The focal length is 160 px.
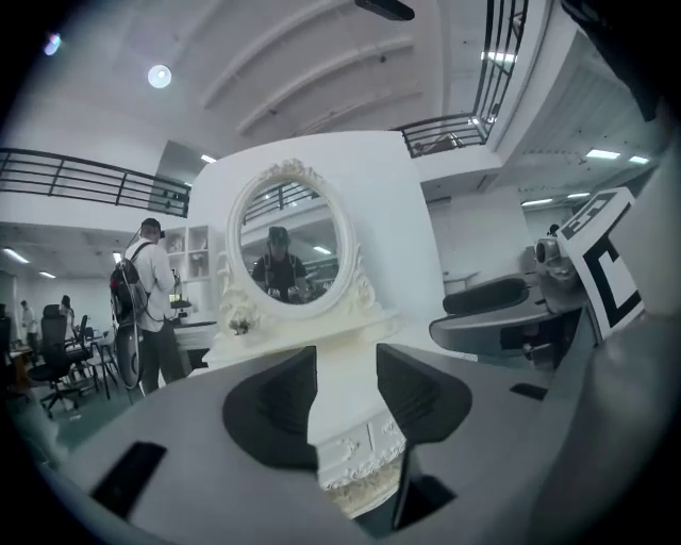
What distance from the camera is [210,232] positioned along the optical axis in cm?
157.0

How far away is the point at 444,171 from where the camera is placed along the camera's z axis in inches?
79.62

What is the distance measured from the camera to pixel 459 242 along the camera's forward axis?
2774 millimetres

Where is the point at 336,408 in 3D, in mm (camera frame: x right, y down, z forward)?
(-12, 293, 277)

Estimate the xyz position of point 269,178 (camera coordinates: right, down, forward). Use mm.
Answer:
(-317, -398, 616)

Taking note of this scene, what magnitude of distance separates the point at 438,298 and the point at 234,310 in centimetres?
102.2

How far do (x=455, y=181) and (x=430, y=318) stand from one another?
2.637 meters

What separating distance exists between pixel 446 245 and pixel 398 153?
254.0cm

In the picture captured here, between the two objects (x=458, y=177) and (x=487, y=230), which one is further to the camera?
(x=487, y=230)

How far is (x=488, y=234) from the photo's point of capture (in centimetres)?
256.6

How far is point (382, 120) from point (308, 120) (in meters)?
2.340

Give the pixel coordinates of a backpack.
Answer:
[127,285]

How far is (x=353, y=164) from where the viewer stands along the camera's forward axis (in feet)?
3.473

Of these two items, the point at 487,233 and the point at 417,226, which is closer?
the point at 417,226

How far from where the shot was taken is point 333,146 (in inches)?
44.77

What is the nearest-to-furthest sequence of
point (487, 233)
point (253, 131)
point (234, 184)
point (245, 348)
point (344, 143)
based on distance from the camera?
point (245, 348) < point (344, 143) < point (234, 184) < point (487, 233) < point (253, 131)

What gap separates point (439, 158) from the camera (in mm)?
2030

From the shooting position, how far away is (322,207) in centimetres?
75.4
